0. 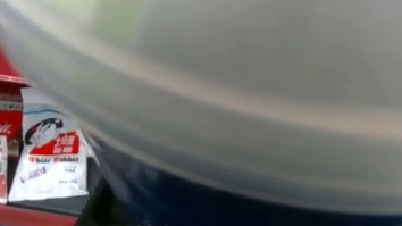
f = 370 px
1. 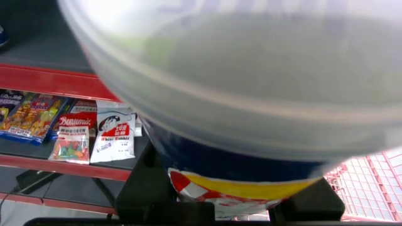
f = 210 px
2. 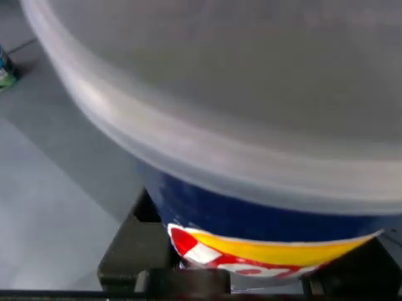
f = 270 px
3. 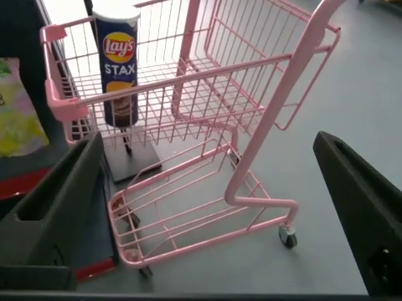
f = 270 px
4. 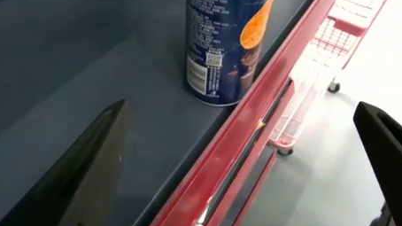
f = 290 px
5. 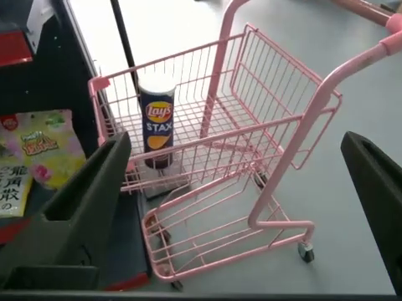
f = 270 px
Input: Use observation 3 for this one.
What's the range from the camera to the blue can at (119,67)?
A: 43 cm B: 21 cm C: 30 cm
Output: A: 43 cm
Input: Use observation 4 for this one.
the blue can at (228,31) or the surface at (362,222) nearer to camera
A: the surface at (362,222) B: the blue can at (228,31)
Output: B: the blue can at (228,31)
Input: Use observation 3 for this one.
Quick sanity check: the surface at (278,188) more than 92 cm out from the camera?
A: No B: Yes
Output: B: Yes
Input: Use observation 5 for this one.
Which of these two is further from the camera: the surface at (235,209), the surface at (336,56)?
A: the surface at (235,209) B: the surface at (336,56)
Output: B: the surface at (336,56)
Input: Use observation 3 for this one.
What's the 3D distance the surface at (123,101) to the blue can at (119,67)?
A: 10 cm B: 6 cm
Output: B: 6 cm
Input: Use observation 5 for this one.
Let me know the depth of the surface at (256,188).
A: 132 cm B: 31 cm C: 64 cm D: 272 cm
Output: A: 132 cm
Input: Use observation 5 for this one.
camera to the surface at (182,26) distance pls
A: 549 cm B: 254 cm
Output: B: 254 cm
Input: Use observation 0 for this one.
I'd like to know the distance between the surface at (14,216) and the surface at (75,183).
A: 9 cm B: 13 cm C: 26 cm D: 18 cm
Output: B: 13 cm
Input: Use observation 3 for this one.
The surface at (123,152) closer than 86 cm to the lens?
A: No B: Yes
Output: A: No
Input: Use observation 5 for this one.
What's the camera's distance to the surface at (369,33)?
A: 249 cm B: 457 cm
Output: A: 249 cm
